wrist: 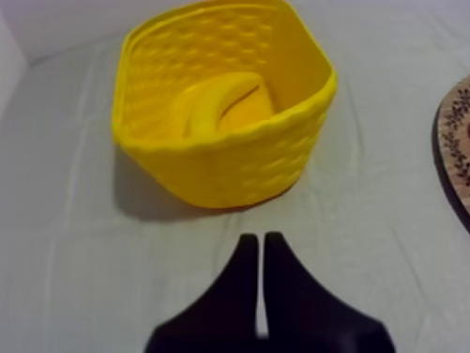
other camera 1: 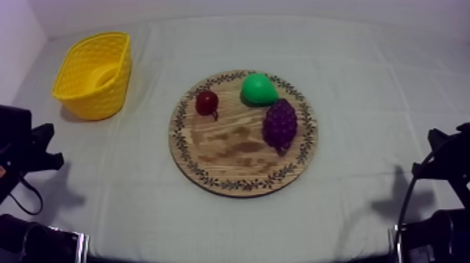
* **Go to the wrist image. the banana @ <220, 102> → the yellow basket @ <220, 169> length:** 17.4 cm
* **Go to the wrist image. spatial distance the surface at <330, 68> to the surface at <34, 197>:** 39.7 cm
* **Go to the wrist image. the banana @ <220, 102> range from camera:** 44.4 cm
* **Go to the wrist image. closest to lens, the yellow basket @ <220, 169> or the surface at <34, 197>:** The yellow basket @ <220, 169>
